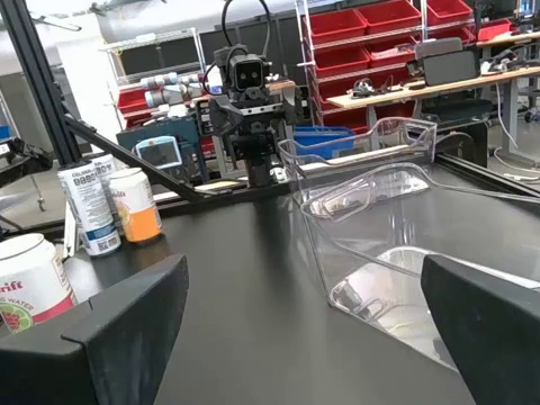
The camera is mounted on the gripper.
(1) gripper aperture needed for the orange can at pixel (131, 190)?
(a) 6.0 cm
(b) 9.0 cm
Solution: a
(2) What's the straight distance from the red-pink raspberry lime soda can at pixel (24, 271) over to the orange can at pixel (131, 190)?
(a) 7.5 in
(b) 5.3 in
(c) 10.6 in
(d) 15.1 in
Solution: c
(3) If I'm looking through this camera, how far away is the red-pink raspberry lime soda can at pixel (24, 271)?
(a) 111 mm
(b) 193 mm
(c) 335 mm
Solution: c
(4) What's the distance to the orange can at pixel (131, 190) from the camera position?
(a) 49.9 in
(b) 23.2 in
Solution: b
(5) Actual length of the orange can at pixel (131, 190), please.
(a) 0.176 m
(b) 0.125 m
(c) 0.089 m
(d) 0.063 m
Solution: b
